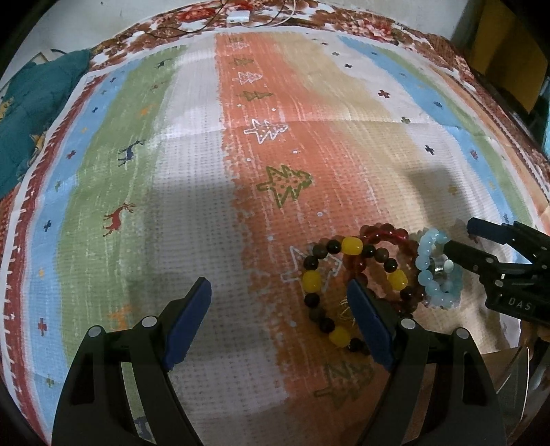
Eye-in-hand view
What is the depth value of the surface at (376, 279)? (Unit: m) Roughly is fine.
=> 0.13 m
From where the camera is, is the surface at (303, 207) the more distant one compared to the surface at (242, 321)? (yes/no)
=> yes
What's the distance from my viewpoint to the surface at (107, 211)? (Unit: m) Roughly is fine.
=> 0.14 m
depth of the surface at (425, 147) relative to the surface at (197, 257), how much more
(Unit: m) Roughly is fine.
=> 0.07 m
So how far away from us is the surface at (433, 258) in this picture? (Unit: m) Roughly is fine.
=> 0.13 m
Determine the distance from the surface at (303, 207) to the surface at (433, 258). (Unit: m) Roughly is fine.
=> 0.11 m
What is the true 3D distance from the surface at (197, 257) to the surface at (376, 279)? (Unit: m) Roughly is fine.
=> 0.12 m
